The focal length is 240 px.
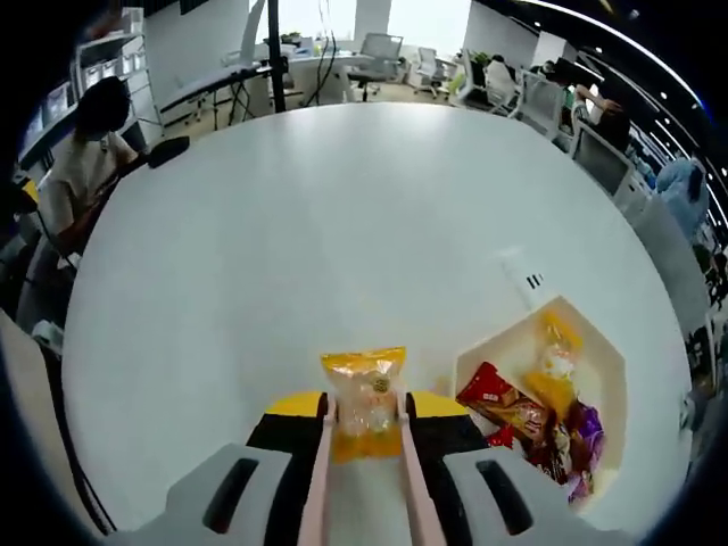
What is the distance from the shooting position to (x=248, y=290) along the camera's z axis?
17.5 cm

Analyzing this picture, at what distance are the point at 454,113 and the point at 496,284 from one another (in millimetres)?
495

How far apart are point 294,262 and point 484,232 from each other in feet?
0.62

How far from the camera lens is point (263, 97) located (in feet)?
5.96

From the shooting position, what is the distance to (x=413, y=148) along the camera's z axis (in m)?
0.31

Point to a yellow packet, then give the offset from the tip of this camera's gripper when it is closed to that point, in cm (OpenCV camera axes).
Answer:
[553, 371], offset (12.4, 1.1, 0.1)

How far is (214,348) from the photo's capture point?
148 mm

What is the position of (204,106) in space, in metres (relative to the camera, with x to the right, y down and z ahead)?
(-2.606, -2.780, 2.365)

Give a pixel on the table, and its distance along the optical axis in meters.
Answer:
(341, 228), 0.216 meters

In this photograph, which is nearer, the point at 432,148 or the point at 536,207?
the point at 536,207

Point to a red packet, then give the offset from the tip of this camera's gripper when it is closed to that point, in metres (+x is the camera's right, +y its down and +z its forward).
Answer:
(501, 393), offset (0.074, 0.017, -0.002)

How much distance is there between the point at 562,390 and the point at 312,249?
0.23 meters

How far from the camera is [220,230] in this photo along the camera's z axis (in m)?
0.21

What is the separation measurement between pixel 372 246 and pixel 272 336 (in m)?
0.11

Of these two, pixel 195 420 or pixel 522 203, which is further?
pixel 522 203

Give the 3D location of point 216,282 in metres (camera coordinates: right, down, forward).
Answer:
(-0.129, 0.001, 0.176)

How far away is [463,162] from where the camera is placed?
308 millimetres

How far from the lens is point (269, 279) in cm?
18.2

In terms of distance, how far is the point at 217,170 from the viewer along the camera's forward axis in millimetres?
265
